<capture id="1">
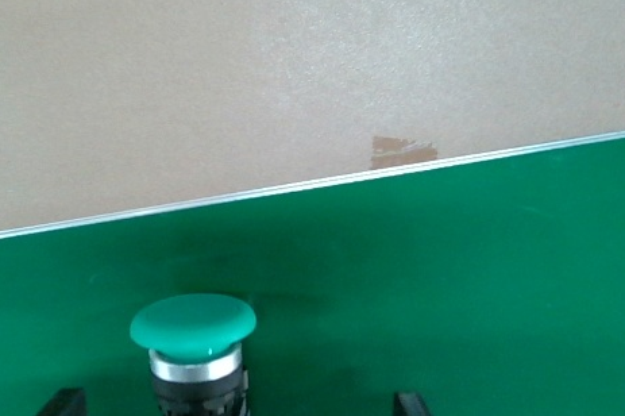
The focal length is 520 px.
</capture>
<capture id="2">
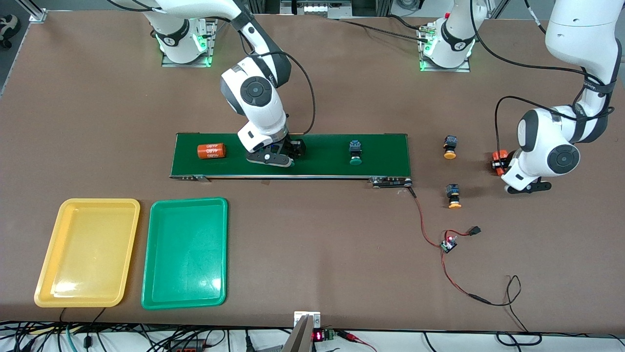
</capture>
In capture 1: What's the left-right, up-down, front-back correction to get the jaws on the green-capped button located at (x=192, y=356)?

Left 0.6 in, up 0.7 in, back 0.2 in

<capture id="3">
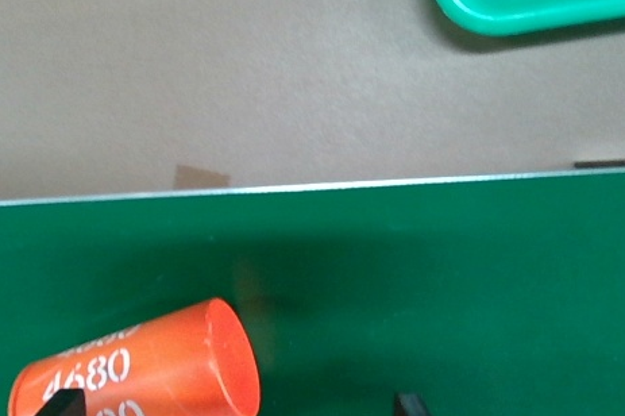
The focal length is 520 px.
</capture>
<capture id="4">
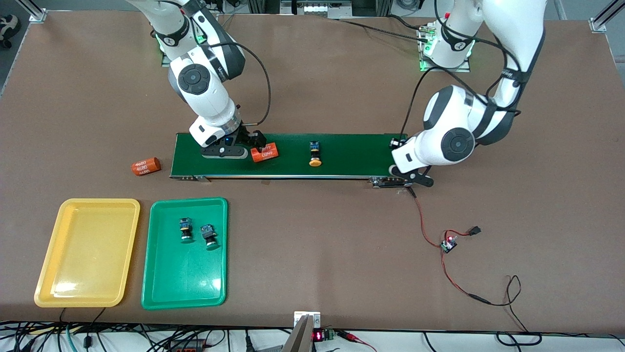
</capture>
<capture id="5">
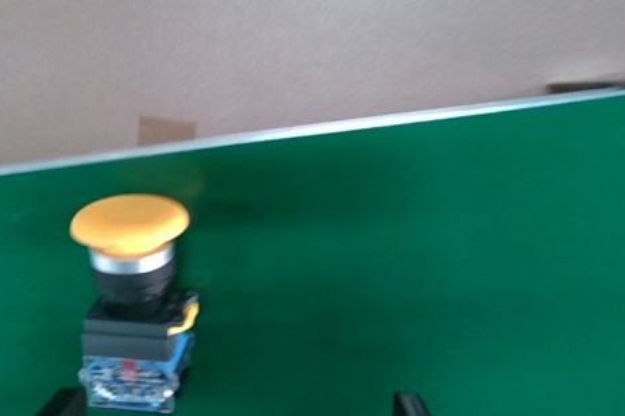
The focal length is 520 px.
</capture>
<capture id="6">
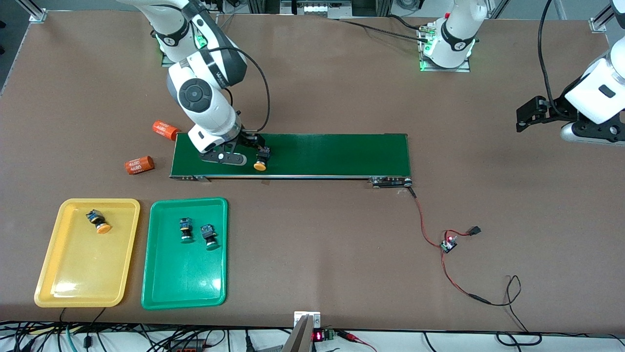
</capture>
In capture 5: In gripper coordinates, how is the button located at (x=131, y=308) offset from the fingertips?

Left 1.6 in, up 1.0 in, forward 0.9 in

